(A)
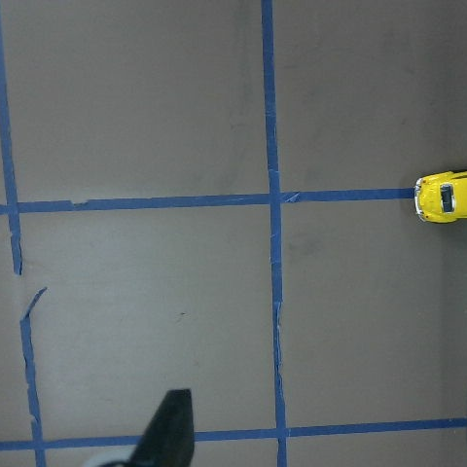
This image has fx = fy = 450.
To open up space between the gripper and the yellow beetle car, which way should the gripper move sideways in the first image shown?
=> Left
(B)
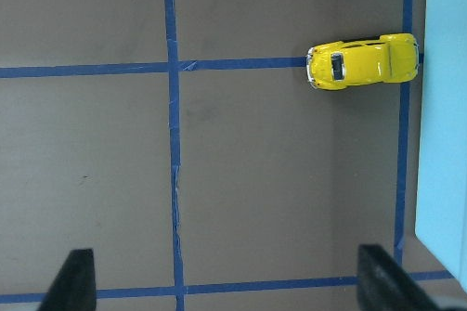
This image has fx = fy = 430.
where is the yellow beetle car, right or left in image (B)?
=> Right
